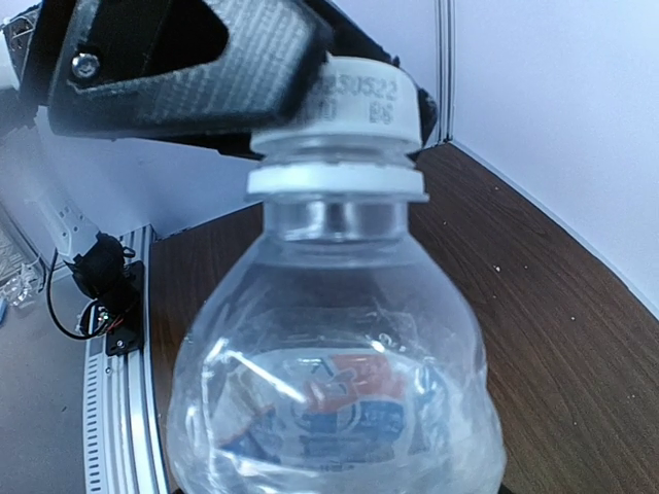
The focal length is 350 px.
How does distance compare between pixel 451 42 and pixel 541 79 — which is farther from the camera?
pixel 451 42

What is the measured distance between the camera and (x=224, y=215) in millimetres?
669

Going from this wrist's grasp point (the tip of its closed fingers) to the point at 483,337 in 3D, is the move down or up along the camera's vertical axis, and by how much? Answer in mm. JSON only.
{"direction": "down", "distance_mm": 64}

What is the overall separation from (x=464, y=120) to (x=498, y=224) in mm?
307

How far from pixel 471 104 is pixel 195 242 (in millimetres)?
643

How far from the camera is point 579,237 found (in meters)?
0.51

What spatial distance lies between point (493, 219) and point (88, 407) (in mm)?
718

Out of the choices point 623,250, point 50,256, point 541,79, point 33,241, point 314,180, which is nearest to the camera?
point 314,180

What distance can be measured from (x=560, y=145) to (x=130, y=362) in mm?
778

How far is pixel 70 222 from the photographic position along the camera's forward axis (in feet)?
1.23

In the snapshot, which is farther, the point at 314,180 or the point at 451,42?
the point at 451,42

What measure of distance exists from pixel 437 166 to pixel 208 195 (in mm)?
475

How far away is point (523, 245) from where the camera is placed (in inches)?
20.21

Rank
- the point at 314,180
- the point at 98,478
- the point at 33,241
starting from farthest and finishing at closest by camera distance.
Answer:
the point at 33,241
the point at 98,478
the point at 314,180

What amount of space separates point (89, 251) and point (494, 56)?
767 mm

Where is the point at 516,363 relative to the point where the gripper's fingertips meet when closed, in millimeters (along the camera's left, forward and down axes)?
(-223, 284, 92)

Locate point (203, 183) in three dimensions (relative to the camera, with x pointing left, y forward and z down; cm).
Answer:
(25.9, 65.1, -12.1)

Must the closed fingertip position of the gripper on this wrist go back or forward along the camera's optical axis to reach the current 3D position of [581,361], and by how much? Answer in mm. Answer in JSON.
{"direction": "forward", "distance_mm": 263}

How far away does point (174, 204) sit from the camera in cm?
66.0

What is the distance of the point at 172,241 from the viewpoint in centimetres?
63.2

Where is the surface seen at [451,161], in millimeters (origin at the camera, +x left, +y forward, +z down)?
(-253, 713, -181)

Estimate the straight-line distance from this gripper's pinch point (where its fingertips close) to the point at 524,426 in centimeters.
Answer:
34.4

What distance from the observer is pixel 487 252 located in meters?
0.51

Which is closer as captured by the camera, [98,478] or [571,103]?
[98,478]

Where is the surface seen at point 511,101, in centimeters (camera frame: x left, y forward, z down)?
(-34.0, 57.5, -27.6)

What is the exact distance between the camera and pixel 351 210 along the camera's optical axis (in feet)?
0.24

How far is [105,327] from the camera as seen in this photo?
1.556 ft
